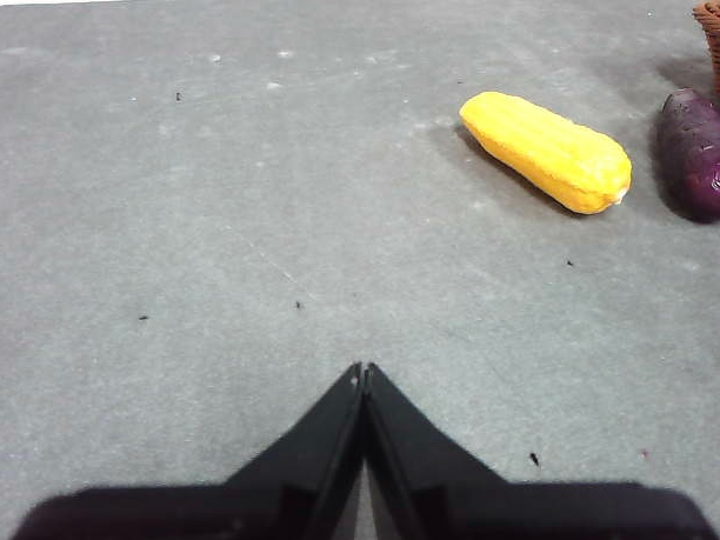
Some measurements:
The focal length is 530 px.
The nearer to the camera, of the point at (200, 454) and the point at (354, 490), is the point at (354, 490).
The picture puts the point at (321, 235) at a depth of 0.300 m.
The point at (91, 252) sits 0.286 m from the camera.
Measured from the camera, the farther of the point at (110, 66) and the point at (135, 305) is the point at (110, 66).
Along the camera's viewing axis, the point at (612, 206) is 0.328 m out.
